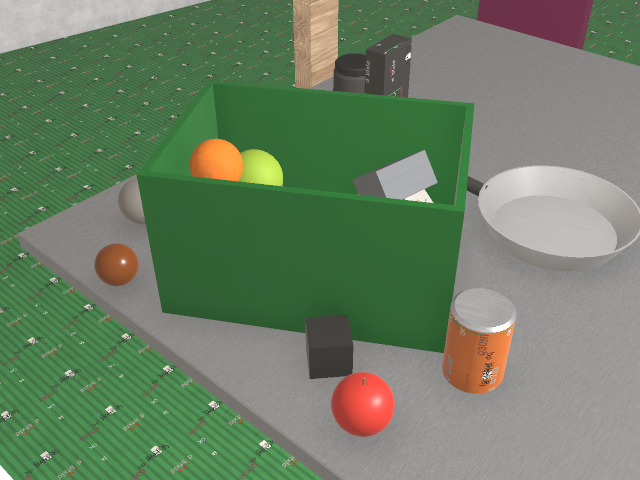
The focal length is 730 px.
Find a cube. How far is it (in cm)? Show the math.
Location: (329, 346)
Edge pixels: (327, 316), (331, 376)
Apparent size = sqrt((331 - 327)**2 + (376 - 316)**2) = 60 px
True size ~ 7.3 cm
Distance = focal length * true size / apparent size = 730 * 7.3 / 60 = 88.8 cm
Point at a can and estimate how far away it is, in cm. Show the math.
Location: (478, 340)
Edge pixels: (467, 392), (487, 289)
Apparent size = sqrt((487 - 467)**2 + (392 - 289)**2) = 105 px
True size ~ 12.5 cm
Distance = focal length * true size / apparent size = 730 * 12.5 / 105 = 86.9 cm
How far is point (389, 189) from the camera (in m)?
0.933
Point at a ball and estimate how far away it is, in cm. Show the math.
Location: (116, 264)
Edge pixels: (94, 264), (138, 264)
Apparent size = 138 - 94 = 44 px
True size ~ 5.8 cm
Distance = focal length * true size / apparent size = 730 * 5.8 / 44 = 96.2 cm
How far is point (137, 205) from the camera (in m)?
1.104
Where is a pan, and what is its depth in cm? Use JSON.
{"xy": [557, 216], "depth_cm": 115.5}
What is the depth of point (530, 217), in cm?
115.3
